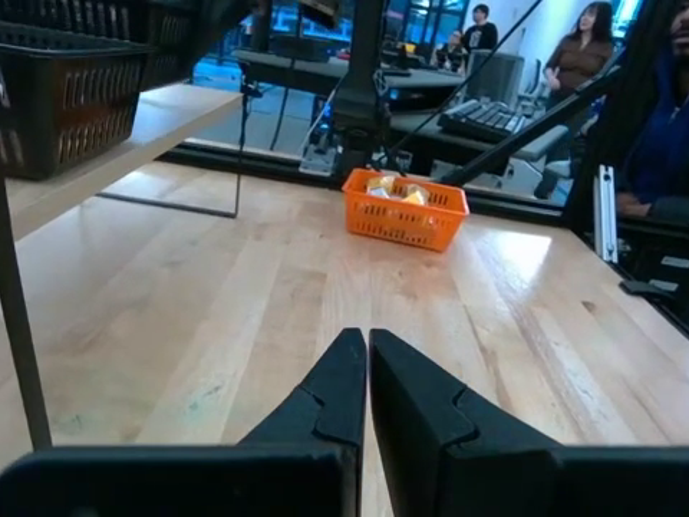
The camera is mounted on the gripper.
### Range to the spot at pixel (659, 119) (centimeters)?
80.2cm

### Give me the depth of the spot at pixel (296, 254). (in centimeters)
51.7cm

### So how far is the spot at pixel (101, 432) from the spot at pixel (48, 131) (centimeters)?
17.7cm

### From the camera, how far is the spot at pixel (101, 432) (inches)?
10.5in

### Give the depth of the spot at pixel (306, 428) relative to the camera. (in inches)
2.4in

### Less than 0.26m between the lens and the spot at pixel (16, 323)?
yes

